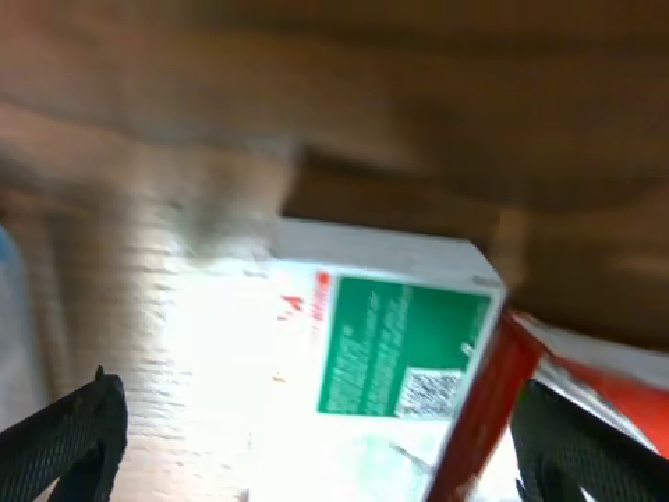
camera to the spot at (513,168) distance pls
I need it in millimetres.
Roughly 112 millimetres.
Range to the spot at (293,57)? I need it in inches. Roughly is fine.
Somewhere near 4 inches.
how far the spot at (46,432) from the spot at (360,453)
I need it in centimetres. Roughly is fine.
They're about 7 centimetres apart.
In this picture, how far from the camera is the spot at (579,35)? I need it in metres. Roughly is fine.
The camera is 0.10 metres from the spot at (579,35).
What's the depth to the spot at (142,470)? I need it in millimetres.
The spot at (142,470) sits about 152 millimetres away.
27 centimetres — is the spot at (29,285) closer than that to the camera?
yes
